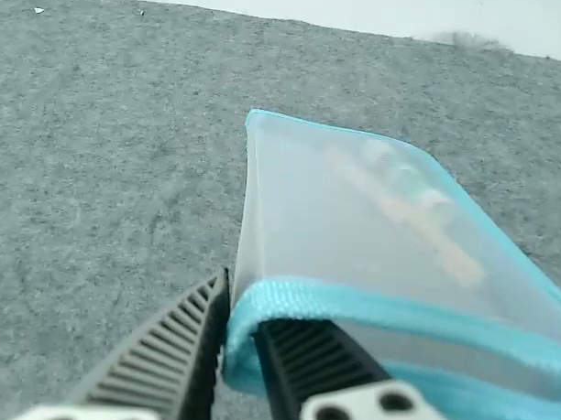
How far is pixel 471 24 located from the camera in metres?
0.335

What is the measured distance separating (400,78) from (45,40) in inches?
10.76

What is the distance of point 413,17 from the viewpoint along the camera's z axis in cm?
34.1

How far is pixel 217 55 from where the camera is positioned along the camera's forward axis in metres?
0.315

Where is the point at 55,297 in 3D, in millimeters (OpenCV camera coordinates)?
(-115, 45, 211)

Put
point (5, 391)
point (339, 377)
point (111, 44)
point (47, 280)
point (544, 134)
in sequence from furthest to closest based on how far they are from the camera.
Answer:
point (111, 44) > point (544, 134) > point (47, 280) > point (5, 391) > point (339, 377)

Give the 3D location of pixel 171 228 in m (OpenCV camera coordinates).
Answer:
(-0.061, 0.010, 0.233)

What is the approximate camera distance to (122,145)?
266 mm

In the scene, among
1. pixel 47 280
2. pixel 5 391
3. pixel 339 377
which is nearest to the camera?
pixel 339 377

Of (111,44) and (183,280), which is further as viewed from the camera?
(111,44)

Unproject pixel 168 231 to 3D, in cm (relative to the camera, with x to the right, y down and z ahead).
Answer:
(-6.3, 1.2, 23.2)

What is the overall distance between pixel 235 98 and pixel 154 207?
3.95 inches

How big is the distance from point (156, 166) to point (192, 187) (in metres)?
0.029

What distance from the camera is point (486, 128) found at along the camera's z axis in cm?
27.9

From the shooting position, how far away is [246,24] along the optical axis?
13.25 inches

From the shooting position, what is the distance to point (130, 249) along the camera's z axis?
0.226 metres

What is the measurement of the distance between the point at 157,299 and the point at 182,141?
0.351ft

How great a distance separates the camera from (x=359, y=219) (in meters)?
0.195

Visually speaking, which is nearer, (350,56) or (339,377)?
(339,377)

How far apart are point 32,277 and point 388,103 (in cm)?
24.4

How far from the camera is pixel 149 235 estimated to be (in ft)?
0.757

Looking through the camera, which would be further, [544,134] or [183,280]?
[544,134]

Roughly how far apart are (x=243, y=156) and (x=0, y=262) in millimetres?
147
